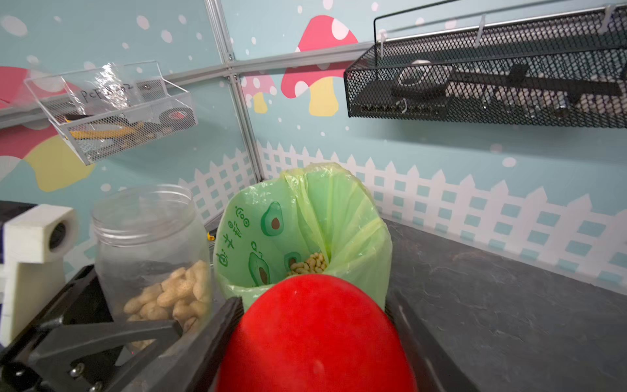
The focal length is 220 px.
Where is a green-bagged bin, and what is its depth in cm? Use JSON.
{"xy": [301, 214], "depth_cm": 42.1}
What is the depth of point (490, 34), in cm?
37.0
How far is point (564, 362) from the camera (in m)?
0.347
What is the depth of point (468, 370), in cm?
35.5
